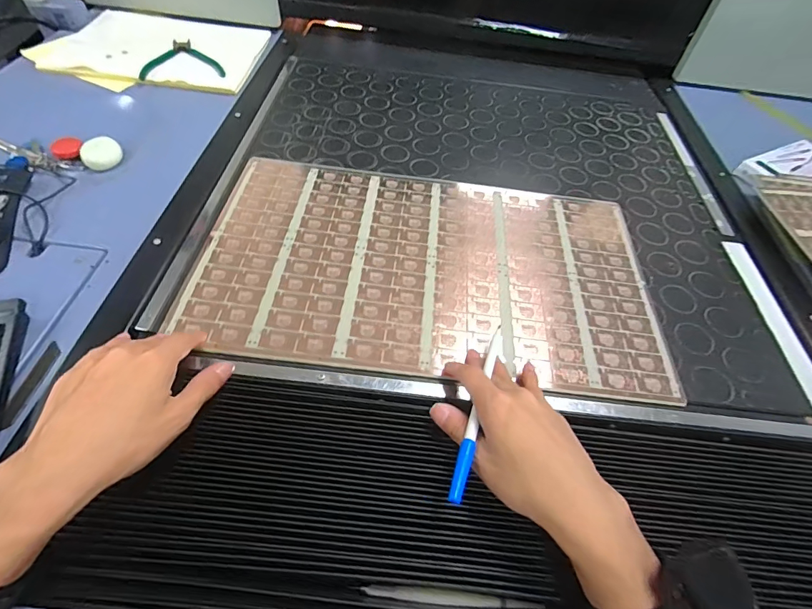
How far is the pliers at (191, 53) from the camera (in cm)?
70.6
